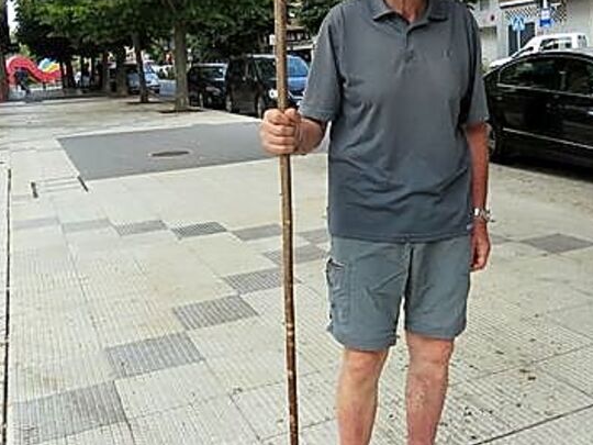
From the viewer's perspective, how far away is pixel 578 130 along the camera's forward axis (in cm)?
843

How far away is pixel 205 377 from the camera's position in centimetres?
368

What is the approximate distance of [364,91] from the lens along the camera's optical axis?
2218 mm

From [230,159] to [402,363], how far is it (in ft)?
25.0

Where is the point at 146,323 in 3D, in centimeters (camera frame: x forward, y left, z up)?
(447, 84, -57)

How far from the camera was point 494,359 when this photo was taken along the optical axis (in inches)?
144

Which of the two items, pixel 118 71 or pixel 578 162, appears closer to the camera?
pixel 578 162

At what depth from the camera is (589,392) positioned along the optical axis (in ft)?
10.7

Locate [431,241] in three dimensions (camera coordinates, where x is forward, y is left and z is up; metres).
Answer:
(2.29, -0.40, -0.06)

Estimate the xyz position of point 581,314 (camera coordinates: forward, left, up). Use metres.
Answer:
(4.18, -1.56, -0.51)

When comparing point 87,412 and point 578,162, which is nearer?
point 87,412

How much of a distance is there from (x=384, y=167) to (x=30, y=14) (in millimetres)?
28992

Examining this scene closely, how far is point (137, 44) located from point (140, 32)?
325cm

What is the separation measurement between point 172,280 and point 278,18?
3381 mm

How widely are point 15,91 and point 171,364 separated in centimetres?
5125

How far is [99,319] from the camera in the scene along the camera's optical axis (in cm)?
459

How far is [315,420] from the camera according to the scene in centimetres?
319

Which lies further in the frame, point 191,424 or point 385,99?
point 191,424

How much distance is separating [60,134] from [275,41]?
50.5 ft

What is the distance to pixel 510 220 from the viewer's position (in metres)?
6.56

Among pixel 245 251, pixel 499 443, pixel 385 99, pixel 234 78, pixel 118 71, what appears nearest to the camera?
pixel 385 99

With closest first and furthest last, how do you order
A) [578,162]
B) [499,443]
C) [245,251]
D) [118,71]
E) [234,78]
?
[499,443] → [245,251] → [578,162] → [234,78] → [118,71]

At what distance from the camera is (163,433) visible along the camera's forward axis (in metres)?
3.18
